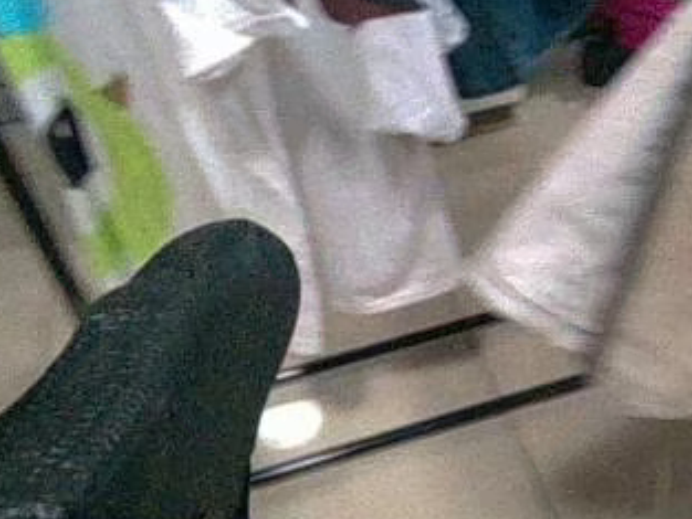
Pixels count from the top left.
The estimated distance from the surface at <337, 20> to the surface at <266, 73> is 75 mm.
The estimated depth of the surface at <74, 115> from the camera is 802 mm.
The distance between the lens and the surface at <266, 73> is 688 mm.
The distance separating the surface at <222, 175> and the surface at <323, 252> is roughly 134 mm.
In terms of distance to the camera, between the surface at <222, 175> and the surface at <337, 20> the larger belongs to the surface at <222, 175>.
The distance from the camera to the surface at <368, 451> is 1012 mm.
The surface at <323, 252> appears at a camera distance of 832 mm.
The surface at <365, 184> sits 764 mm from the camera.
